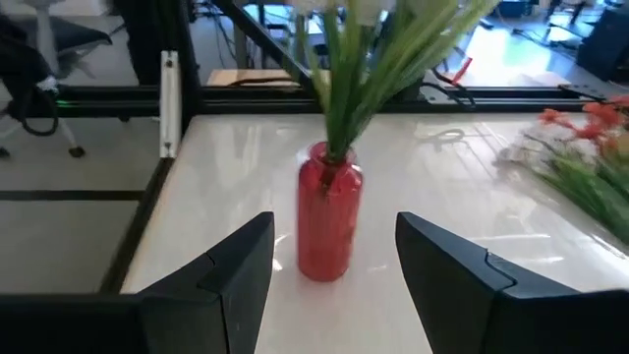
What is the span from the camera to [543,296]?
0.055m

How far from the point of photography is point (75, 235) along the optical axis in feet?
4.216

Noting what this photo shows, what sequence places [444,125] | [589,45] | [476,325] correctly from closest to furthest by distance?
[476,325] < [444,125] < [589,45]

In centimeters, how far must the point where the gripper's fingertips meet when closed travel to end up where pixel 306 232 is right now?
16.3

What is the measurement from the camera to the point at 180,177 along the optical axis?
0.405 m

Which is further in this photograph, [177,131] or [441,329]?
[177,131]

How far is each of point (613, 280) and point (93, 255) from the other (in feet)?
4.809

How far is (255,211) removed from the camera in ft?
1.197

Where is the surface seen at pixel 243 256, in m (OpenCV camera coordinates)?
(-0.016, 0.019, 0.072)

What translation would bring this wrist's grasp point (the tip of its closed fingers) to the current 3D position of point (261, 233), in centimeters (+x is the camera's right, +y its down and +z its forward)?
(-2.4, -0.2, -2.3)

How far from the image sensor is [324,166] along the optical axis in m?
0.230

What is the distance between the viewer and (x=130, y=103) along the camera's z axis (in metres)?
0.511

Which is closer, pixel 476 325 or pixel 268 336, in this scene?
pixel 476 325

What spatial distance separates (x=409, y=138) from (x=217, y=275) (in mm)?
464

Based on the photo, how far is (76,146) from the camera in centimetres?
173.6

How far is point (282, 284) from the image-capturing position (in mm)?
296

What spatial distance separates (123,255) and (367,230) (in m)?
0.251

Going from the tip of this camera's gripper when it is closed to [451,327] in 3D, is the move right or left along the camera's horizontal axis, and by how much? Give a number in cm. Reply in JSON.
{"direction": "right", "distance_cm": 2.3}

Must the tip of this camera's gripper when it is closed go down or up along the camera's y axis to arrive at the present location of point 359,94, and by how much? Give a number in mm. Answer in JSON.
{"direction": "up", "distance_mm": 65}

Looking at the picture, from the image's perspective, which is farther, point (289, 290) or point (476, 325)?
point (289, 290)

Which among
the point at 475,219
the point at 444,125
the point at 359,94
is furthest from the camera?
the point at 444,125

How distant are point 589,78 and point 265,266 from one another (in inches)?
139.49

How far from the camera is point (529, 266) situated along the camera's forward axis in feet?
1.047

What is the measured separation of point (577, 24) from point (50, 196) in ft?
16.065

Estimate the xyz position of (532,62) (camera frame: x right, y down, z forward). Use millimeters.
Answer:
(1994, -1007, 2856)

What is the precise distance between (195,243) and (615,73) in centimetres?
355.7

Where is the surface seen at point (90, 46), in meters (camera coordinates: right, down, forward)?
(-1.164, -0.665, 1.653)
